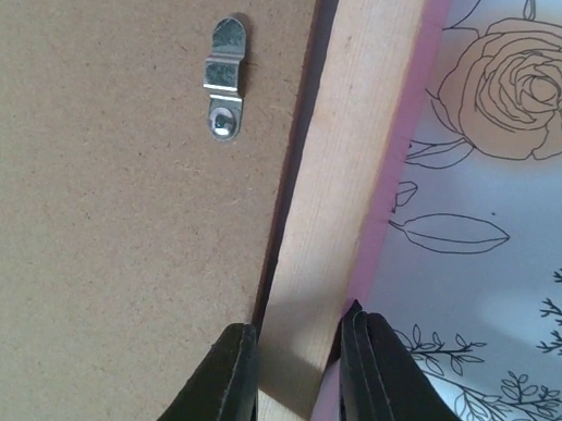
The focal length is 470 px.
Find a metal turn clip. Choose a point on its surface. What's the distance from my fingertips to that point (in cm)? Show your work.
Where the fingertips would meet: pixel (296, 350), depth ≈ 9.5 cm
Metal turn clip: pixel (229, 36), depth ≈ 10.8 cm
Forward = object depth - fingertip depth = 10.8 - 9.5 = 1.3 cm
Right of the fingertips ≈ -1.5 cm
Down from the fingertips ≈ -6.8 cm
Straight-line distance = sqrt(forward^2 + right^2 + down^2) = sqrt(1.3^2 + (-1.5)^2 + (-6.8)^2) = 7.1 cm
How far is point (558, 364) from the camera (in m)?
0.090
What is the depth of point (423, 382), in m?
0.064
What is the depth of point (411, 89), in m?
0.085
